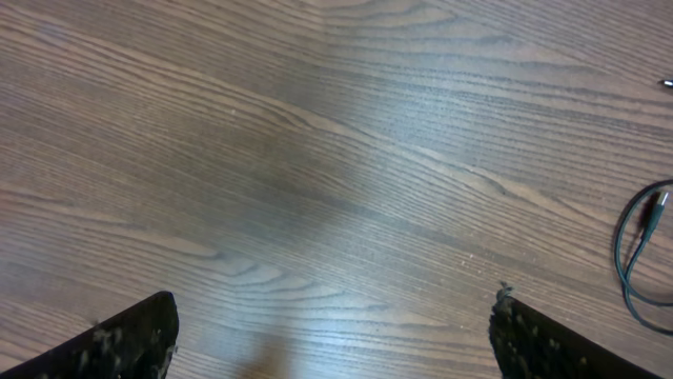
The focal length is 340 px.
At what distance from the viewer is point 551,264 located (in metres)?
0.35

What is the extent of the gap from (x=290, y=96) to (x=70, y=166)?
22.8 centimetres

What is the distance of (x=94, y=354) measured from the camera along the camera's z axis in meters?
0.06

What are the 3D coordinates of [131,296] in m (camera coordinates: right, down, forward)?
(-0.218, 0.112, 0.359)

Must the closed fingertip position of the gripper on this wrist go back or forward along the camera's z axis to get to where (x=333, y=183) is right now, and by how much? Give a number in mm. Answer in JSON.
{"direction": "forward", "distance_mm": 239}

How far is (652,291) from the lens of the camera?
35.2 centimetres

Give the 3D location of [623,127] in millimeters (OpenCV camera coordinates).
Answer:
(271, -59, 320)

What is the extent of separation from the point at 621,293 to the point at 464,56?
0.30 meters

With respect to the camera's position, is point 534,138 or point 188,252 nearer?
point 534,138

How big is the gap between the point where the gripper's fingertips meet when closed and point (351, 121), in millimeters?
248

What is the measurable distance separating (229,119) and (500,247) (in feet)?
0.97

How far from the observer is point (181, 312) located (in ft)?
1.19

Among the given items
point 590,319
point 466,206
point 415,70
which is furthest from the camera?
point 590,319

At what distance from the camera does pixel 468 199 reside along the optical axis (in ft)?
1.10

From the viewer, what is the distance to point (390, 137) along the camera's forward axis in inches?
12.76

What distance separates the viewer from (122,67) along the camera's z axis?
31.4cm

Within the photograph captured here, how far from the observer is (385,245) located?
0.35 m

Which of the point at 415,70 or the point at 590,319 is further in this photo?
the point at 590,319

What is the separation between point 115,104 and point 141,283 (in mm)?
182

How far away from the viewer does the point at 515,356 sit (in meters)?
0.08

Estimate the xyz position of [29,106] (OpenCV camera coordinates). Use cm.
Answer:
(-29.3, -7.9, 32.2)

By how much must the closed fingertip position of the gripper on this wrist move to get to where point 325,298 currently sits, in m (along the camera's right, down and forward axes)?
(-0.012, 0.079, 0.262)

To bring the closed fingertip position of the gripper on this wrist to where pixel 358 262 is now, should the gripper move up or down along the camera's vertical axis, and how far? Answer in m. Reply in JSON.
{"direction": "down", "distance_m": 0.040}

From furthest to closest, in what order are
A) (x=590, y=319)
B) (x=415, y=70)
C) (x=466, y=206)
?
(x=590, y=319) → (x=466, y=206) → (x=415, y=70)

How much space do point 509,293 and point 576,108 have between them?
192 mm

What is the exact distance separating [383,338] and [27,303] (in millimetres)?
382

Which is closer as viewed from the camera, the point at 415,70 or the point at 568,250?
the point at 415,70
